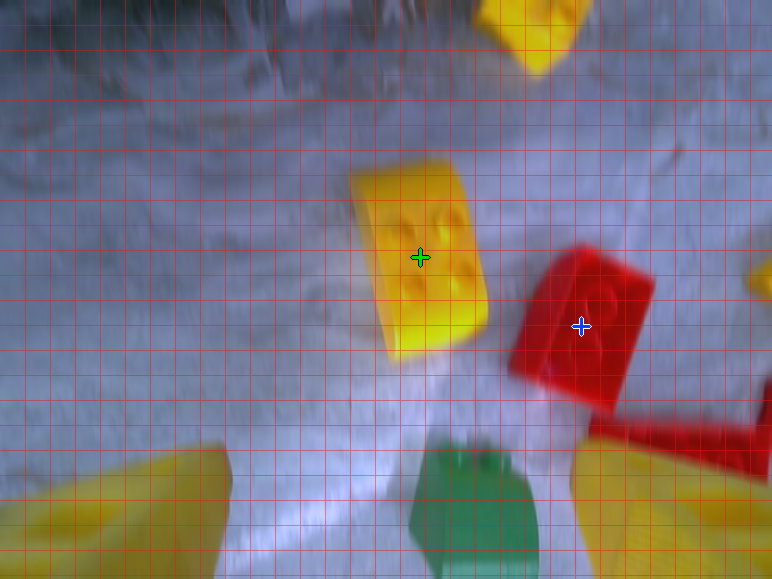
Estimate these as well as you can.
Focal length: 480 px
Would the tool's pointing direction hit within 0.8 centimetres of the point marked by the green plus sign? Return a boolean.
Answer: False
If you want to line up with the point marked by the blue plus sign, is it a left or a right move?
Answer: Right.
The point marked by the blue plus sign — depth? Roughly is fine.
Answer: 15 centimetres.
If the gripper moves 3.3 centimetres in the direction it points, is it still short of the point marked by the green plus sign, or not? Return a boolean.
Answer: True
